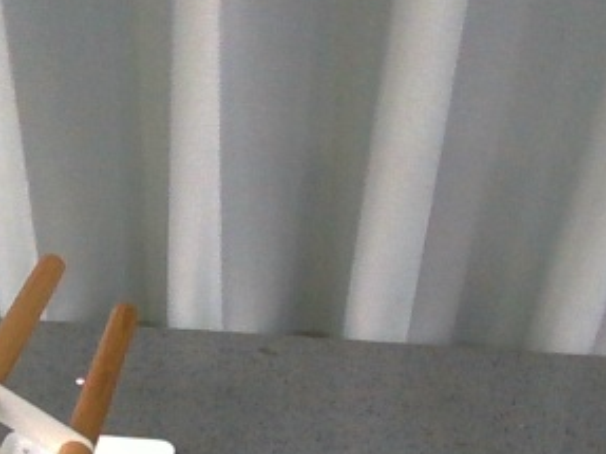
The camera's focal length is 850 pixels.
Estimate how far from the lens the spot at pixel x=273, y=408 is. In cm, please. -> 58.8 centimetres
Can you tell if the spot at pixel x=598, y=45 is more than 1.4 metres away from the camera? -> No
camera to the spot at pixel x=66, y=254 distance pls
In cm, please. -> 64.8 centimetres
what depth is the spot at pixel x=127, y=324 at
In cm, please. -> 45.0 centimetres
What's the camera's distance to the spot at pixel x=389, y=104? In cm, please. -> 60.8 centimetres
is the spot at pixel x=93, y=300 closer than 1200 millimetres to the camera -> Yes
